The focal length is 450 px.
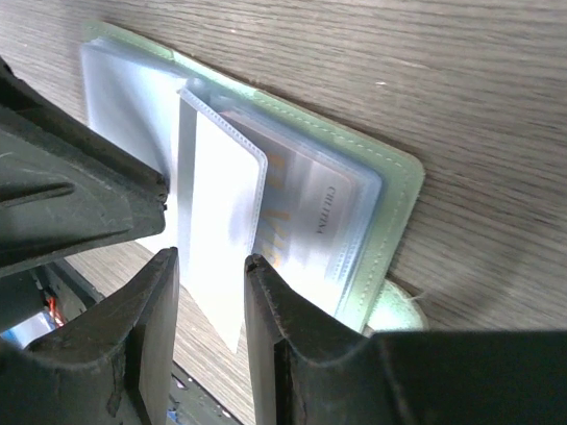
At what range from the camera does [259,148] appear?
15.2cm

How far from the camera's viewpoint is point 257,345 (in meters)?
0.099

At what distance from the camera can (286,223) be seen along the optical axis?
6.22 inches

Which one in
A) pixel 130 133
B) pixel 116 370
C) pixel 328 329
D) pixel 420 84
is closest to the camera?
pixel 116 370

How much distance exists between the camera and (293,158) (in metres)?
0.144

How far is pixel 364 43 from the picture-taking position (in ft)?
0.391

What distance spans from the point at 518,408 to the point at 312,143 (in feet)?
0.371

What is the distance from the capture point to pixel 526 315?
122 millimetres

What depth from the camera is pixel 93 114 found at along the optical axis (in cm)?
21.6

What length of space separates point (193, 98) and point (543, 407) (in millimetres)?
147

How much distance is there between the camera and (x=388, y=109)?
12.3 cm

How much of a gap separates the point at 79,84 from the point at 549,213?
0.700 feet

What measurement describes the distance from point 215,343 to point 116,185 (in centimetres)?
11.9

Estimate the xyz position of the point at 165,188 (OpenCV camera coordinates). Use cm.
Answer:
(-4.9, -1.0, 18.1)

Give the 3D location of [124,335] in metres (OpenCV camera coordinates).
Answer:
(-0.027, 0.021, 0.075)

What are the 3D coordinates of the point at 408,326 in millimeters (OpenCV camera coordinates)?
(37, 35, 145)

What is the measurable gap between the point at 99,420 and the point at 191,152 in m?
0.126

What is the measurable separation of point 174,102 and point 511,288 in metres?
0.124

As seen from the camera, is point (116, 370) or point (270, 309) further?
point (270, 309)

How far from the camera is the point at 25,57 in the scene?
10.04 inches

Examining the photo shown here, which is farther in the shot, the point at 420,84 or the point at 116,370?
the point at 420,84

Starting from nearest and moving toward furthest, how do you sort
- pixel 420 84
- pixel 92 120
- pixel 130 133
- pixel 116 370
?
pixel 116 370 → pixel 420 84 → pixel 130 133 → pixel 92 120

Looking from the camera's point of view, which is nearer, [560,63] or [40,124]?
[560,63]
